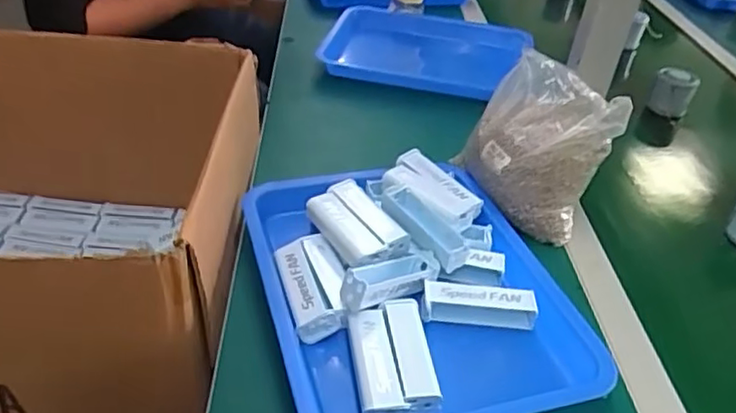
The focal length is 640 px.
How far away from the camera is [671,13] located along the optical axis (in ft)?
5.040

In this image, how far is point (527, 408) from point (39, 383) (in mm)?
401

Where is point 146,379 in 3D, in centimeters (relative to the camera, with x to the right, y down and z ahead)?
(-19.3, 15.0, 55.1)

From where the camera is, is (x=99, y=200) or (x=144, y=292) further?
(x=99, y=200)

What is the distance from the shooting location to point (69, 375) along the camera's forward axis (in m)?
0.534

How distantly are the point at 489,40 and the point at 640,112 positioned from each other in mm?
295

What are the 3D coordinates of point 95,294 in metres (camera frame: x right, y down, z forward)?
(-0.214, 0.069, 0.493)

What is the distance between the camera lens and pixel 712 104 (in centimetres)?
185.9

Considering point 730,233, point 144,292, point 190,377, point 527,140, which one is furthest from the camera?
point 730,233

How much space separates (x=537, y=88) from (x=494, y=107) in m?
0.050

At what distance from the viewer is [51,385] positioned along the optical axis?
53.7 centimetres

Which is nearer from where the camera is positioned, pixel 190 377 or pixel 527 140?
pixel 190 377

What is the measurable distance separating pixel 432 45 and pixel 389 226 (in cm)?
65.3

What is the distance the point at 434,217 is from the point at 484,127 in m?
0.136

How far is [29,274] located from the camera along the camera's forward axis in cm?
47.9

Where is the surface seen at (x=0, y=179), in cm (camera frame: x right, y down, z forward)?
(-53.2, -3.9, 89.8)

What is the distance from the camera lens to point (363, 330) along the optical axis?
552 mm

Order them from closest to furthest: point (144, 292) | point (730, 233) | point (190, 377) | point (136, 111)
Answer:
point (144, 292) → point (190, 377) → point (730, 233) → point (136, 111)

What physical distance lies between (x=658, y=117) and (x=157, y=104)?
77.2cm

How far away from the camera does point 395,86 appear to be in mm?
985

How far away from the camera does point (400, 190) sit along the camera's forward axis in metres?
0.646

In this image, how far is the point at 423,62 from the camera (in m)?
1.162

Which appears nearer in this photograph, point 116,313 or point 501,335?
point 116,313
